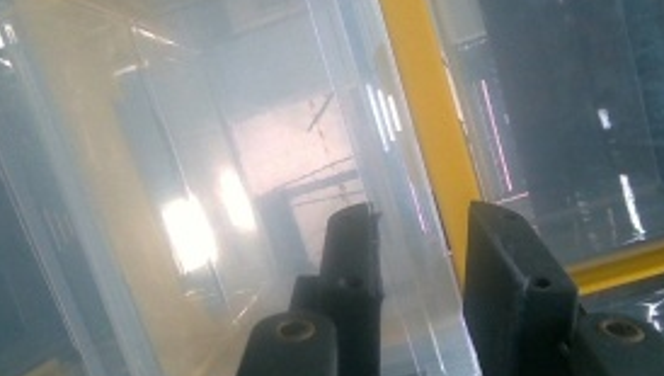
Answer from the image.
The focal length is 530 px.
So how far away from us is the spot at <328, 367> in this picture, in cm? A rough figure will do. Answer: 6
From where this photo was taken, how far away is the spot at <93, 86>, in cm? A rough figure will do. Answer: 16
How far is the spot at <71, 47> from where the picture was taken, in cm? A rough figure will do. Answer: 16
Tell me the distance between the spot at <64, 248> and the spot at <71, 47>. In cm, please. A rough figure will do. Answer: 6
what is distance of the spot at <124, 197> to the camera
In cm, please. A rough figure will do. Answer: 17
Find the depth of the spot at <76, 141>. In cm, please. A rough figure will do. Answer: 16
